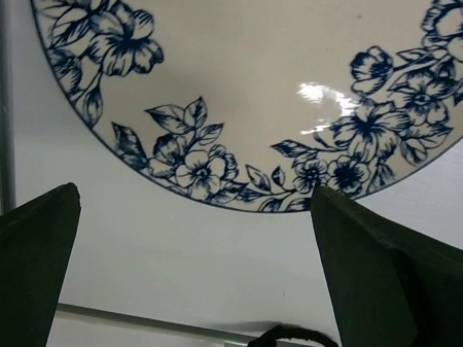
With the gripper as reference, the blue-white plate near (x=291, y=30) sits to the right.
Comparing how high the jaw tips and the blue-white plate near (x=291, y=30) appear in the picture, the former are lower.
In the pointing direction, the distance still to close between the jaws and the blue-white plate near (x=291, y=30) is 8 cm.
